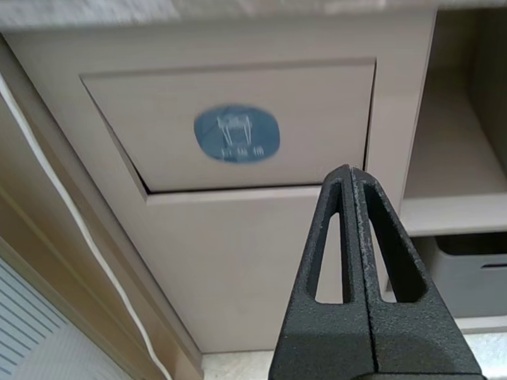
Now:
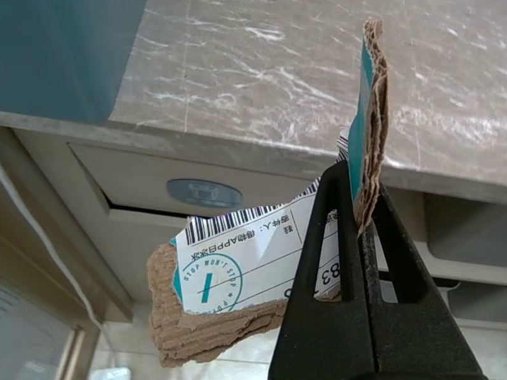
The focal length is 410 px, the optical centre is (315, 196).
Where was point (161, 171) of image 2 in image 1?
[184, 102]
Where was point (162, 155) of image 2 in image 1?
[178, 70]
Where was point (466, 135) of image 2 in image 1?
out of view
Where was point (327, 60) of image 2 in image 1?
out of view
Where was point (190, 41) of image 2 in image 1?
out of view
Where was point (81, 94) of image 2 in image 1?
out of view
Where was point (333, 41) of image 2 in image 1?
out of view
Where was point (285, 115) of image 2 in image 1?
out of view
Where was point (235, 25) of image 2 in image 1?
out of view
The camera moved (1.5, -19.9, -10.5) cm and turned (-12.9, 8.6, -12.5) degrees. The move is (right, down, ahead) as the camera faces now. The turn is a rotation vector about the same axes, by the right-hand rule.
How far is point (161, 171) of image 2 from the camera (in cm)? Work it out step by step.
Same point in image 1: (184, 102)
Lens distortion: small
Corrected for the turn = (184, 102) rotated by (12.9, -8.6, 12.5) degrees = (135, -50)
Disparity in y = -50 - 171 = -221 px
Pixels from centre = -50 - 196 = -246 px
Depth = (focal length × move down - pixels from centre × move ahead) / disparity = (410 × (-19.9) - (-246) × (-10.5)) / (-221) = (-8159 - 2583) / (-221) = -10742 / (-221) = 48.6 cm
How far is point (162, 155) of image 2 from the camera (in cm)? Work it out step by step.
Same point in image 1: (178, 70)
Lens distortion: small
Corrected for the turn = (178, 70) rotated by (12.9, -8.6, 12.5) degrees = (133, -93)
Disparity in y = -93 - 155 = -248 px
Pixels from centre = -93 - 196 = -289 px
Depth = (focal length × move down - pixels from centre × move ahead) / disparity = (410 × (-19.9) - (-289) × (-10.5)) / (-248) = (-8159 - 3034.5) / (-248) = -11193.5 / (-248) = 45.1 cm
